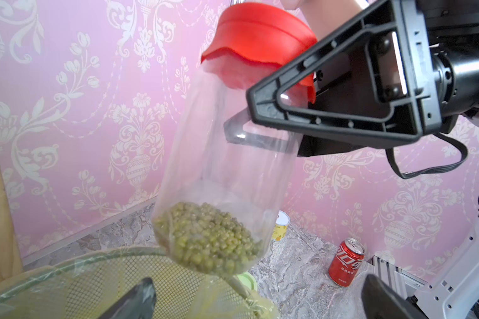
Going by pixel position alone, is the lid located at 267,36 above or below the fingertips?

Above

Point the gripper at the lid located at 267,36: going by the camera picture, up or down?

Up

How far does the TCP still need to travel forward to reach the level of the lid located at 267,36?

About 5.9 centimeters

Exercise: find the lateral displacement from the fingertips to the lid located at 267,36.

0.4 centimeters right

